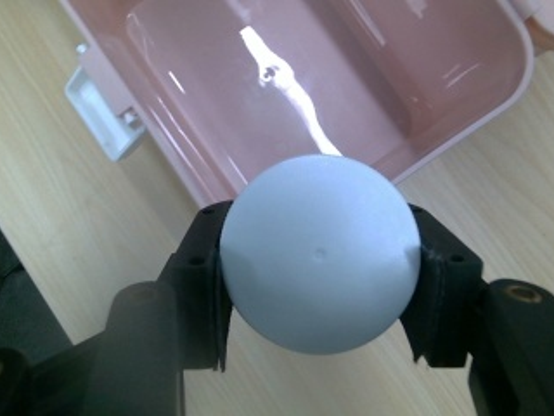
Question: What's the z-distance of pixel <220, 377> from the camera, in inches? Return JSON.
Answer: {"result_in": 11.4}

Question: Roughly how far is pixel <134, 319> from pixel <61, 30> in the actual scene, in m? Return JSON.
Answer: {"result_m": 0.311}

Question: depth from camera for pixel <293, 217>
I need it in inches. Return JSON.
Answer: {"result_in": 3.2}

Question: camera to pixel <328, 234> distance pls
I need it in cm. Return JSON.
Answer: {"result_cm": 8.0}

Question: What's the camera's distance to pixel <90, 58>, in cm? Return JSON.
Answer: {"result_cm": 16.2}

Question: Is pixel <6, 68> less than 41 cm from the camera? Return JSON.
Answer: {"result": true}

